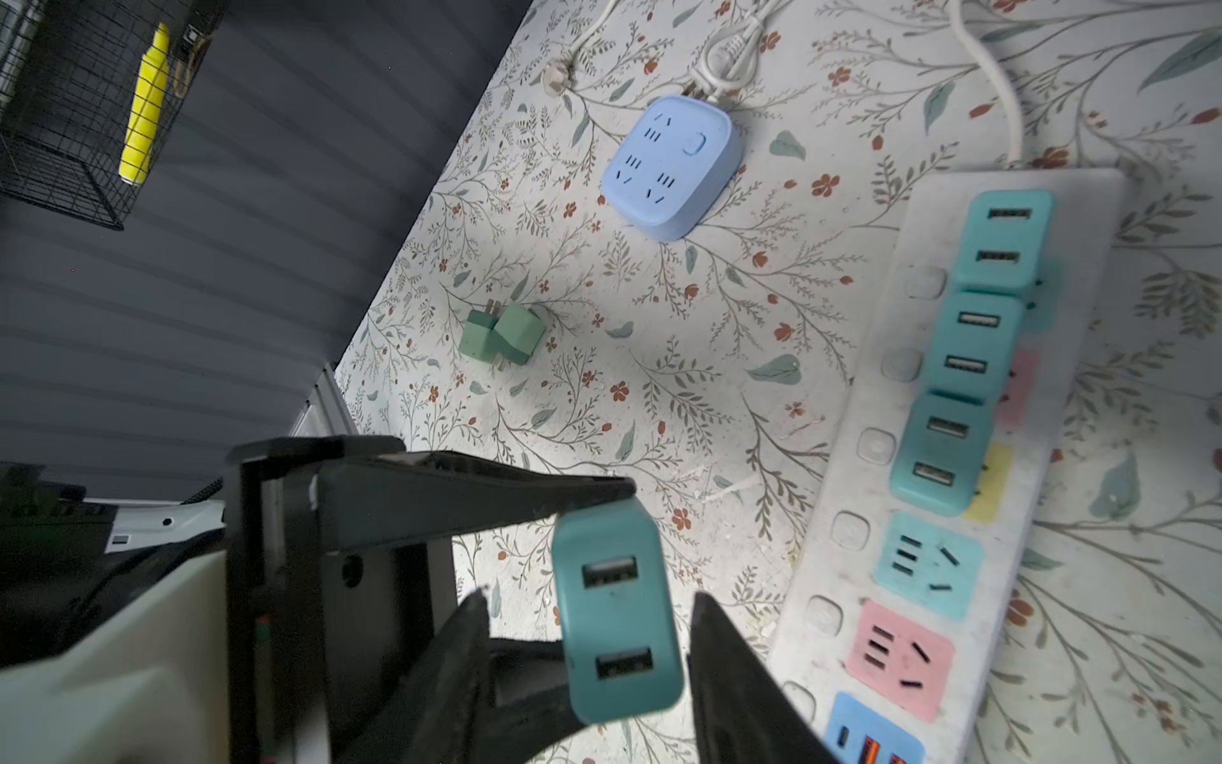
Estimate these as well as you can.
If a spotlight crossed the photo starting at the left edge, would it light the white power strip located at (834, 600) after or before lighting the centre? after
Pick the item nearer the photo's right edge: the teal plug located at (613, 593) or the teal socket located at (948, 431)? the teal socket
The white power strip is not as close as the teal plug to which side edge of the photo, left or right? left
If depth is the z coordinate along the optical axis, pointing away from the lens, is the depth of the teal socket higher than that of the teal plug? yes
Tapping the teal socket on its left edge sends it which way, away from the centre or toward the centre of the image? away from the centre
